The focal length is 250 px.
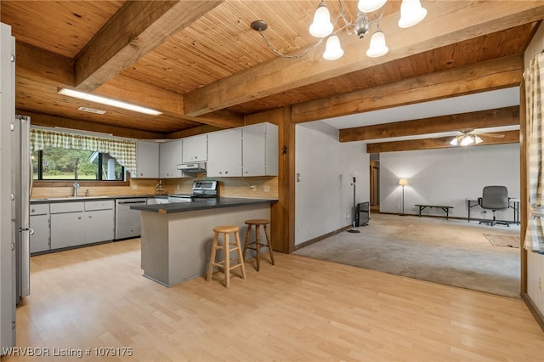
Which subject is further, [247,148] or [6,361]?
[247,148]

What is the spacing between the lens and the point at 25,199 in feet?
7.84

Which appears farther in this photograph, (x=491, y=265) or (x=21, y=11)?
(x=491, y=265)

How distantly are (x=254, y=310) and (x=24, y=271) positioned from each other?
230 centimetres

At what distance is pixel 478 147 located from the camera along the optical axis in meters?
7.75

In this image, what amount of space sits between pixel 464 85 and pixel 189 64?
10.2ft

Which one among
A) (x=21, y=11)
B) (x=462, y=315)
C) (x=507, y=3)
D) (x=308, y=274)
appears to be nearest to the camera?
(x=507, y=3)

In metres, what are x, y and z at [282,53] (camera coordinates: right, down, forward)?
(0.11, -1.28, 2.49)

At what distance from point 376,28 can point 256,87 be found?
1301 mm

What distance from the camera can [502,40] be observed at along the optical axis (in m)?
2.27

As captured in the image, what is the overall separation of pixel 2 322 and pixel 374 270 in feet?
11.8

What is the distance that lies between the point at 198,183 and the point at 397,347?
4495 millimetres

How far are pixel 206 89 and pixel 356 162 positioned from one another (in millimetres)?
5226

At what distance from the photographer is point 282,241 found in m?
4.20

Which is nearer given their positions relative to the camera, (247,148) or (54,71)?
(54,71)

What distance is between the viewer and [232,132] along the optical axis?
4418 millimetres

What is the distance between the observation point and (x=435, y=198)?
848 cm

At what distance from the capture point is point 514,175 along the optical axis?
23.8 feet

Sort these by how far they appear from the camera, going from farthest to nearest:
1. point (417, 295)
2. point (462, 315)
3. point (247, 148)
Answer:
point (247, 148) > point (417, 295) > point (462, 315)

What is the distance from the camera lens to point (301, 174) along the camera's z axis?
4.50 meters

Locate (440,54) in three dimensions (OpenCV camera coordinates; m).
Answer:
(1.75, -1.31, 2.56)

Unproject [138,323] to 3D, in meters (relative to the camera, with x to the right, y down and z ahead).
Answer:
(-1.13, 1.20, 2.09)

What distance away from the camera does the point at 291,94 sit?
3.70m
